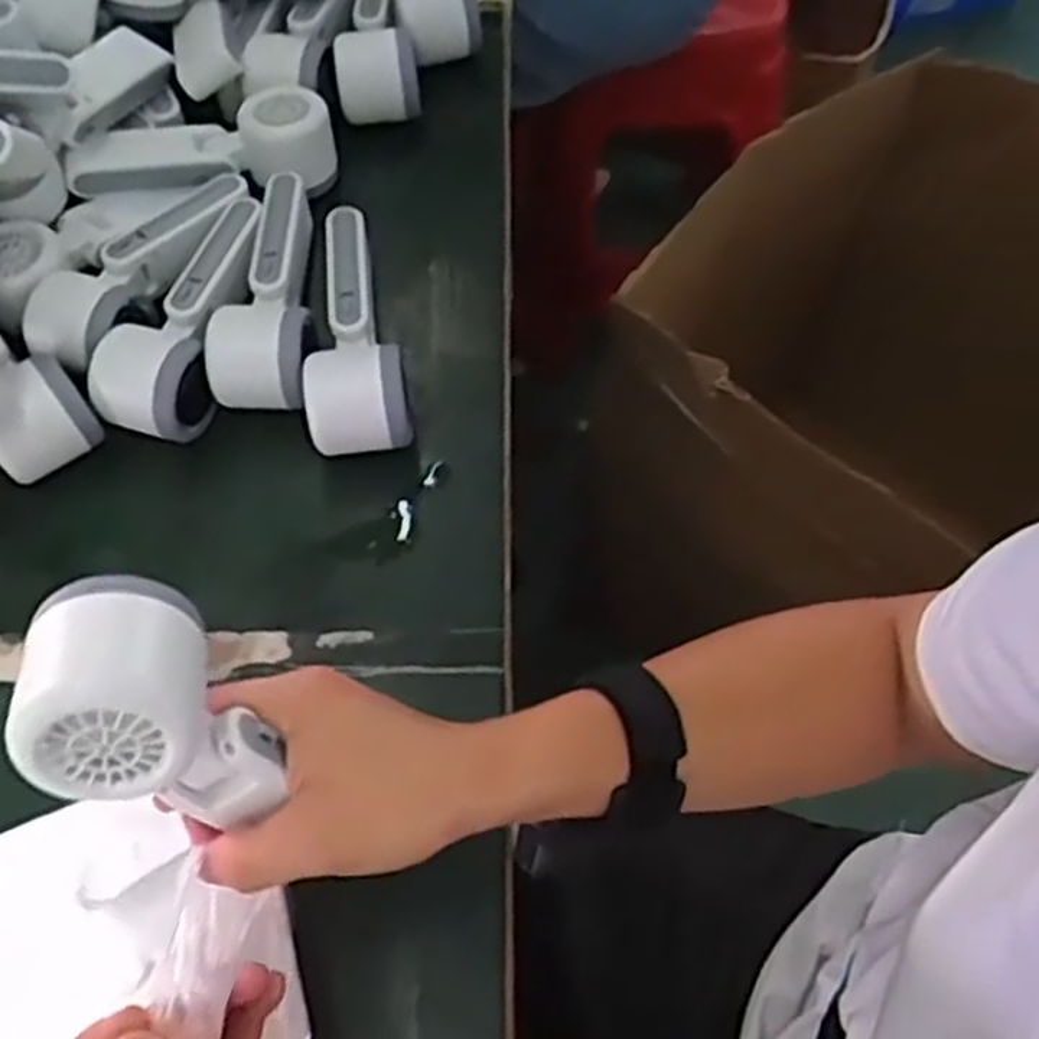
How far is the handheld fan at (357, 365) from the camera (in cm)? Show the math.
Edges: (330, 211), (368, 453)
Real span ≈ 14.4 cm
Span in pixels = sqrt((368 - 330)^2 + (453 - 211)^2) = 245 px
Focal length ≈ 1020 px
Depth = focal length * real span / span in pixels = 1020 * 14.4 / 245 = 60.0 cm
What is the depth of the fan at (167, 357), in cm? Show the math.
Edges: (239, 197), (170, 441)
Real span ≈ 15.1 cm
Span in pixels = sqrt((239 - 170)^2 + (441 - 197)^2) = 254 px
Depth = focal length * real span / span in pixels = 1020 * 15.1 / 254 = 60.6 cm
